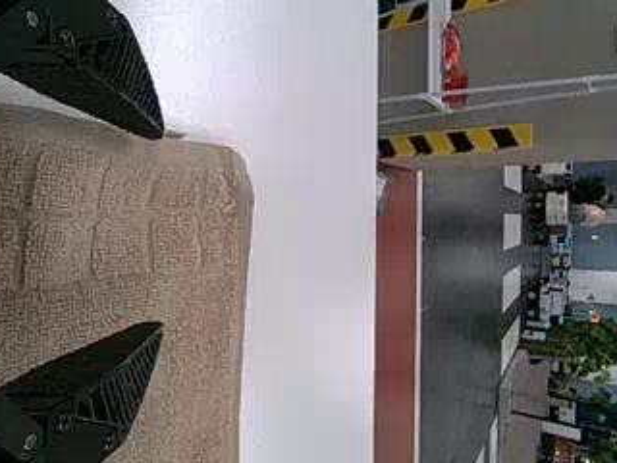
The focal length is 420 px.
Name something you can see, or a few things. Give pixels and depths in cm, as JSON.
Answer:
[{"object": "ribbed towel", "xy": [191, 309], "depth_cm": 23.7}]

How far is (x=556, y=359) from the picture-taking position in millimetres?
7448

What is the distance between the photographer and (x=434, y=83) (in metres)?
1.619

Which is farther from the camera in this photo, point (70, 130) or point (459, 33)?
point (459, 33)

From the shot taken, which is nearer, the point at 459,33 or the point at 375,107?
the point at 375,107

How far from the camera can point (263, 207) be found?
28.8cm

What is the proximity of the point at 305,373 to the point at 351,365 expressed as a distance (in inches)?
3.10

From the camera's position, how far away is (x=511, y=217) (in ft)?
21.329

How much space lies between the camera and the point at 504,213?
5954 mm

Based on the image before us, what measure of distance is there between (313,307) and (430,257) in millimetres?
3069

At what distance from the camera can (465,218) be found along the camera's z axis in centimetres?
413.5

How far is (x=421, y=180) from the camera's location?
306.1 cm

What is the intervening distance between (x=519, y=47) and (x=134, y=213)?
1.984m

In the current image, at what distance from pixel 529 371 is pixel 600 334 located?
168.8 centimetres

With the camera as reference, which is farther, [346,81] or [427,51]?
[427,51]

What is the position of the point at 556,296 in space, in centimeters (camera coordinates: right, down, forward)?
(499.0, 130.3, 819.9)

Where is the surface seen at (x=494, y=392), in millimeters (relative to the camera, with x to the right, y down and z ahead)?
(2460, 2130, 5414)

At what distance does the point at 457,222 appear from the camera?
3914 millimetres
